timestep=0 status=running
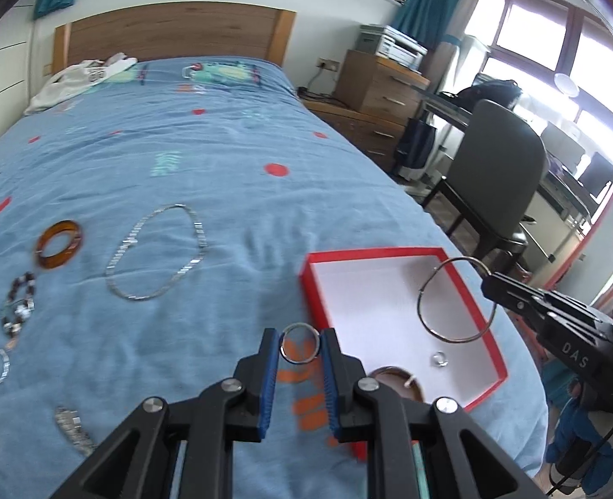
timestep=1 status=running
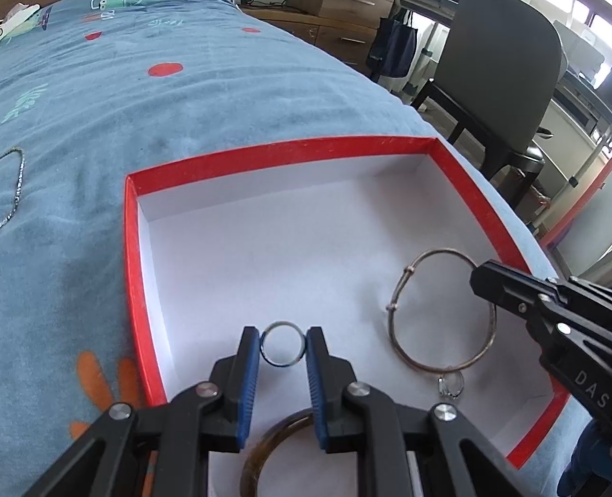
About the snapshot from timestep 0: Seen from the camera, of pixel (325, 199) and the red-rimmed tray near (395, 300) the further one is pixel (325, 199).
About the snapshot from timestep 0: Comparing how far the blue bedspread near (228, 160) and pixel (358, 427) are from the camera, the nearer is pixel (358, 427).
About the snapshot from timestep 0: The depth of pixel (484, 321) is 26.0 centimetres.
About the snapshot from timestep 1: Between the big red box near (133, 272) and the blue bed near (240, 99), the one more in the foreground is the big red box.
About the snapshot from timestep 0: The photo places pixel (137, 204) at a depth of 29.8 centimetres.
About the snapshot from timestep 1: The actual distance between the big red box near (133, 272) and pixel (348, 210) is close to 12.9 centimetres.
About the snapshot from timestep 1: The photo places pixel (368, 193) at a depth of 19.1 centimetres.
